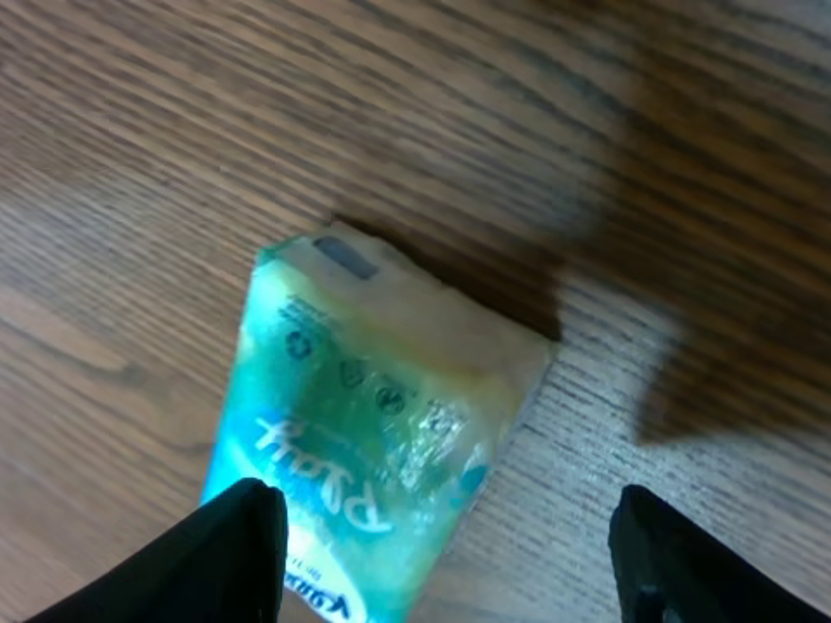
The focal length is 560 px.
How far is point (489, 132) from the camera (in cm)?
9.7
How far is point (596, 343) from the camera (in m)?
0.10
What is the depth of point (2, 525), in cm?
24.2
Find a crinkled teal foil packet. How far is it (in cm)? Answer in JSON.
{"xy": [385, 378], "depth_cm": 8.9}
